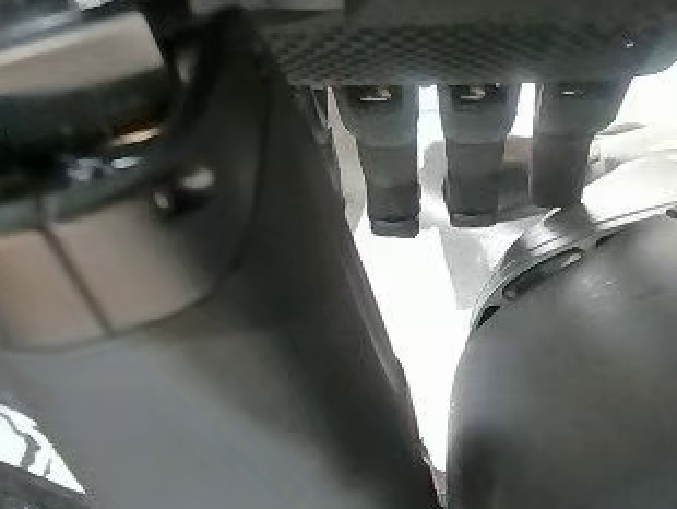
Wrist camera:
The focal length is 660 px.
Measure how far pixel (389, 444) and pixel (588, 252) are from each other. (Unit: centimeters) Roughly 6.7cm.
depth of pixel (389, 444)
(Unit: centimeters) 6.7cm or so.
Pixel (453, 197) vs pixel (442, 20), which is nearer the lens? Pixel (442, 20) is closest.
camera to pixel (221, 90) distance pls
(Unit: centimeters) 5.2cm or so.
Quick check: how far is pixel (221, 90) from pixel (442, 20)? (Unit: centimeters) It comes to 2.5cm.
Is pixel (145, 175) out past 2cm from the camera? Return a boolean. true
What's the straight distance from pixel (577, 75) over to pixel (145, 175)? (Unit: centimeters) About 5.4cm, straight-line.
